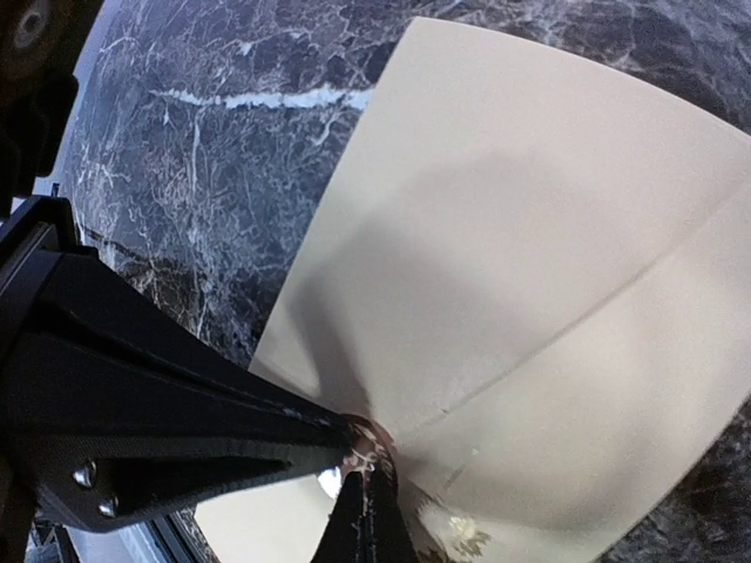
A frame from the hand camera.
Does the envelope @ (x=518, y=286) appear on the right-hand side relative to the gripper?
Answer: Yes
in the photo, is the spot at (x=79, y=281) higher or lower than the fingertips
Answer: The spot at (x=79, y=281) is higher in the photo.
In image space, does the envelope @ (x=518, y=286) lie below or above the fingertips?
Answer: In the 2D image, the envelope @ (x=518, y=286) is above the fingertips.
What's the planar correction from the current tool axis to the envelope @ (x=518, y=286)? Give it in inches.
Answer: To center the envelope @ (x=518, y=286) on the tool axis, the gripper moves 1.2 in to the right and 2.1 in up.
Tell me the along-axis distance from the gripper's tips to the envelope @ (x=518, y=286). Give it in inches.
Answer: Projected onto the approach axis, the distance from the fingertips to the envelope @ (x=518, y=286) comes to 0.3 in.
